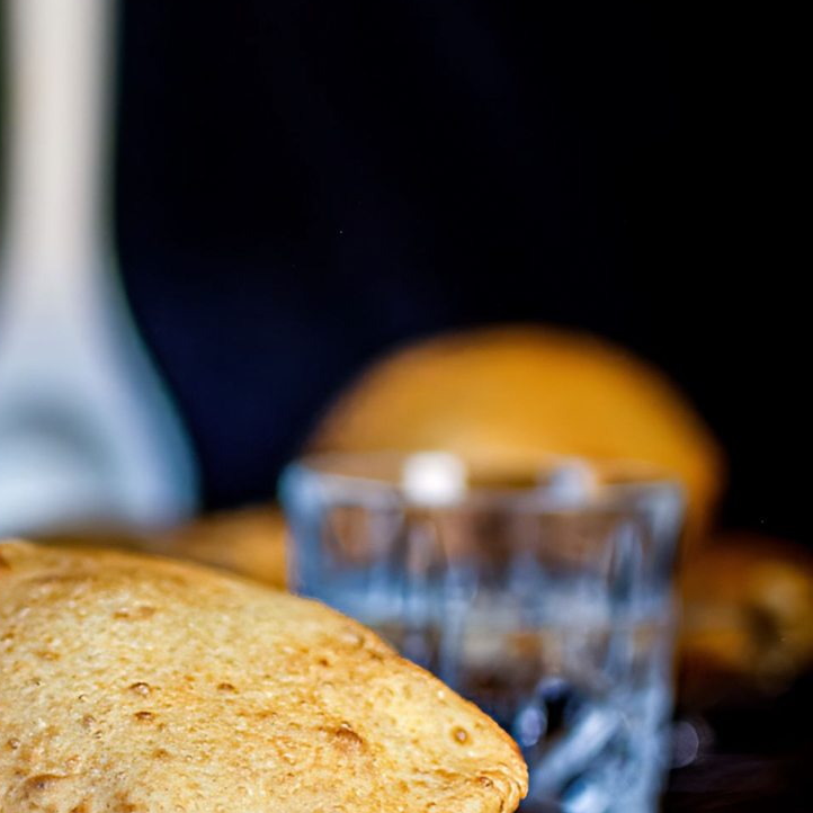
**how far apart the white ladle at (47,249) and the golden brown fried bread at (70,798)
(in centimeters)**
52.4 cm

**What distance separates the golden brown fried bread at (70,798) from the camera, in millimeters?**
366 mm

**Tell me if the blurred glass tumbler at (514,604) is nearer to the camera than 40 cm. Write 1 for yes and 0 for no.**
0

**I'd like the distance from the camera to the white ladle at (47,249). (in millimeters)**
875 mm

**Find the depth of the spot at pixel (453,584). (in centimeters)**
50.7 cm

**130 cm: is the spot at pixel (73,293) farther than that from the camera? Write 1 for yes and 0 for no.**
0

